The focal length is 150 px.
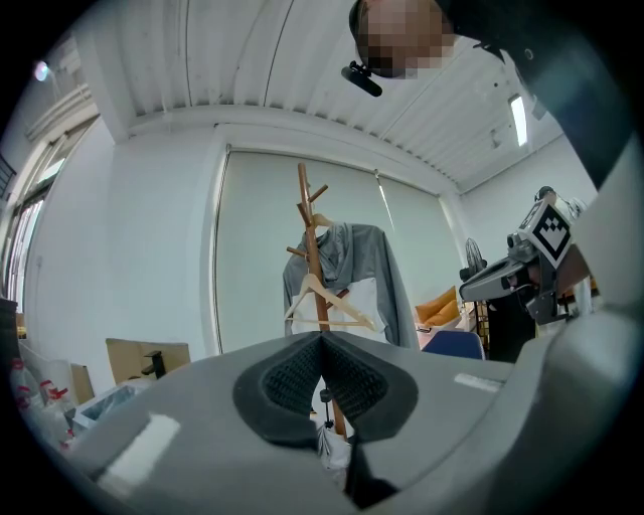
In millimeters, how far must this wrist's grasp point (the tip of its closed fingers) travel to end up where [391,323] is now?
286

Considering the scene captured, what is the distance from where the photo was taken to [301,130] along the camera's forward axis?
4.083 ft

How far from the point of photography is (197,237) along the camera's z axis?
0.716 m

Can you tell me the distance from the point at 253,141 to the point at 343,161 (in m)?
0.984

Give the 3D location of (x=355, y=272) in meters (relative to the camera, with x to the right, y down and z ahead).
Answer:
(0.095, 0.044, 0.420)

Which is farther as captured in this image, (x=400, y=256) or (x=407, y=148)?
(x=407, y=148)

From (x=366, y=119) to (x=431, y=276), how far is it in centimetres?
208.3

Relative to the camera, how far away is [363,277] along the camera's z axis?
0.380m

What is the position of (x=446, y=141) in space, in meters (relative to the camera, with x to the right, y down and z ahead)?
(1.861, -1.731, 1.564)

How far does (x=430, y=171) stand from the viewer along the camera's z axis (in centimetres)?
211.6

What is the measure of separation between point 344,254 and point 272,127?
151.0cm

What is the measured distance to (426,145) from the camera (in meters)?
1.694

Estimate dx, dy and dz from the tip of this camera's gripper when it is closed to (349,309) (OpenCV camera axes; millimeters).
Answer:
(55, 68, 224)

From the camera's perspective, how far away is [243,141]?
1123 millimetres

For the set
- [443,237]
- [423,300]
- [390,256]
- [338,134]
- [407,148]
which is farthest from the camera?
[443,237]

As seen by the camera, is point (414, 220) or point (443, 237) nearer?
point (414, 220)

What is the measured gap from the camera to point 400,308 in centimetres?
31.4

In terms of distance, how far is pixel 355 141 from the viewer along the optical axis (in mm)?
1481

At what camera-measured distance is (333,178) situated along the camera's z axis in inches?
59.28

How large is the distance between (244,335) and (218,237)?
2.257ft

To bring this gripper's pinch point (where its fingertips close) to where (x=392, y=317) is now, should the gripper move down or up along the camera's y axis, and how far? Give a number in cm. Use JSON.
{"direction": "down", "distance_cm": 9.2}

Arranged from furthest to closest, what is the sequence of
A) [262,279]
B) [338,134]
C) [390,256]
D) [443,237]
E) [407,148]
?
[443,237], [407,148], [338,134], [262,279], [390,256]

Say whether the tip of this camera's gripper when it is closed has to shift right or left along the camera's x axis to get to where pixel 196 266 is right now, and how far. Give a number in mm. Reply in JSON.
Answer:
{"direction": "left", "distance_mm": 679}

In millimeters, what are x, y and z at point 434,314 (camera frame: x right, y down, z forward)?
(1114, 578, 1259)

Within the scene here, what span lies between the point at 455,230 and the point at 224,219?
3.484 meters

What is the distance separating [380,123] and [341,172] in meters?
0.828

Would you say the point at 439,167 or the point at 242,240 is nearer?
the point at 242,240
